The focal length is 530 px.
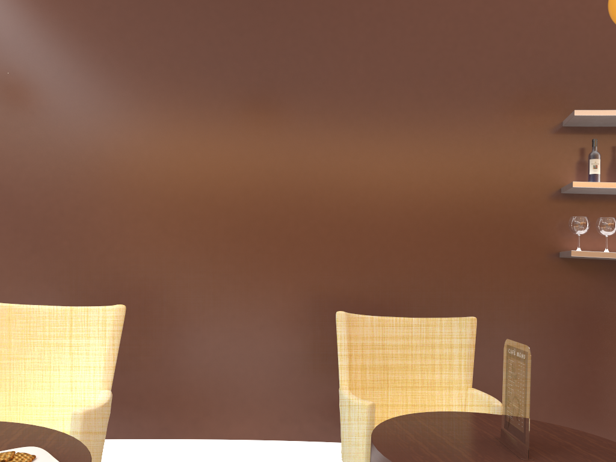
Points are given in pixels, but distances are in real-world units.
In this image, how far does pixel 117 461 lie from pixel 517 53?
3.65 metres

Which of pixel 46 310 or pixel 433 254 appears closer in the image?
pixel 46 310

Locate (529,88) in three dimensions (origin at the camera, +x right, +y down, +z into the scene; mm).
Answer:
(1482, -954, 3575)

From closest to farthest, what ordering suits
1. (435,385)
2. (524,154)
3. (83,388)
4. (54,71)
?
(83,388)
(435,385)
(54,71)
(524,154)

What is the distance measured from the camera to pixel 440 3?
367 cm

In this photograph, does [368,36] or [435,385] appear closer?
[435,385]

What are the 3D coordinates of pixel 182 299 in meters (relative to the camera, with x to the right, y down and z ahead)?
(-0.80, 0.44, 3.40)

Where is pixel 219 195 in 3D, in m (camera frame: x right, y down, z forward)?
(-0.58, -0.23, 3.47)

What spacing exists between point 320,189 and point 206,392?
4.91 feet

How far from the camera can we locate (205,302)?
11.2ft

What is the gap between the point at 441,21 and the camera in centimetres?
366

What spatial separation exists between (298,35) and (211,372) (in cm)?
230

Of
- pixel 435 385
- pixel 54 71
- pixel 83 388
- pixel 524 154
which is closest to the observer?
pixel 83 388

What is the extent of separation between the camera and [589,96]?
3509 millimetres

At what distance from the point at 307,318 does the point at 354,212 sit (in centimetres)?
77

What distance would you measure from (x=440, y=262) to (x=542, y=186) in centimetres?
84

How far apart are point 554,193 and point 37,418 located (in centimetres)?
320

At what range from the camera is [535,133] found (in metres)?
3.55

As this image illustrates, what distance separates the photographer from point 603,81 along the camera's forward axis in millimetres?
3501

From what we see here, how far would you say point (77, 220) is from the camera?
10.8 feet

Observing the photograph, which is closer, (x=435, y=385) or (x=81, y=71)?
(x=435, y=385)

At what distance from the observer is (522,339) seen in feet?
11.4

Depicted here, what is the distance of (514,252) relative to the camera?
351 cm
